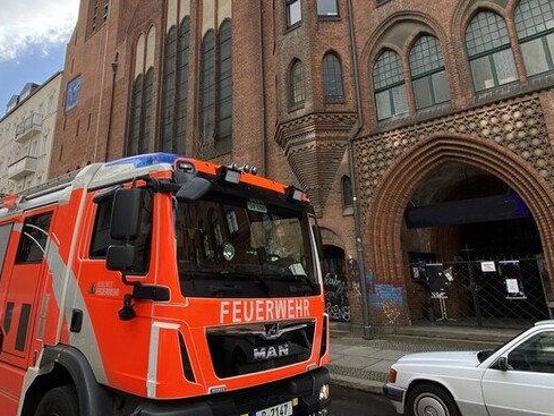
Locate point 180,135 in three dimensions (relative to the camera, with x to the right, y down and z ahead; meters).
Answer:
(-5.03, -3.82, 20.91)

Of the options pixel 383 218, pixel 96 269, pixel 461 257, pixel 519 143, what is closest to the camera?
pixel 96 269

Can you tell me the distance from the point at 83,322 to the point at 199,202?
148 cm

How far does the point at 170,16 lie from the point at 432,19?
1590cm

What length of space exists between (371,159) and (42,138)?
99.3 ft

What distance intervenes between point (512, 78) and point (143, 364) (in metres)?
11.7

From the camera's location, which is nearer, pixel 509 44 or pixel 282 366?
pixel 282 366

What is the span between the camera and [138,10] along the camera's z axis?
2513 cm

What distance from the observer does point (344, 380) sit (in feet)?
26.9

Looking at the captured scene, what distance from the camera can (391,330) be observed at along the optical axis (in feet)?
40.2

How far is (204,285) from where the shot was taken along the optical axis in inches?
136

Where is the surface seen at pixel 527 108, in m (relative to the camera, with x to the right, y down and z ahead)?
(6.26, -2.58, 10.71)

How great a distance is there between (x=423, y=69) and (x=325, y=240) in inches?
245

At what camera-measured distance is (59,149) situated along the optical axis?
29343mm

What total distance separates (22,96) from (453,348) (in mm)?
46709

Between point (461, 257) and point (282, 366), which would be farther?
point (461, 257)

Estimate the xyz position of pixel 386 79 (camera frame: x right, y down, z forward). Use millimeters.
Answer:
(3542, -4242, 13441)

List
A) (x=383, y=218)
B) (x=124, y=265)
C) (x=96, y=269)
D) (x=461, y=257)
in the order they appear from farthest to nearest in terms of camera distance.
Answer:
1. (x=461, y=257)
2. (x=383, y=218)
3. (x=96, y=269)
4. (x=124, y=265)

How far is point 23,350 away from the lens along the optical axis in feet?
14.2

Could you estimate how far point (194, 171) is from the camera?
12.1 ft

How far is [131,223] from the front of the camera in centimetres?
309

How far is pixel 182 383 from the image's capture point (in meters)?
3.15

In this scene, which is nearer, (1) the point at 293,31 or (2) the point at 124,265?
(2) the point at 124,265
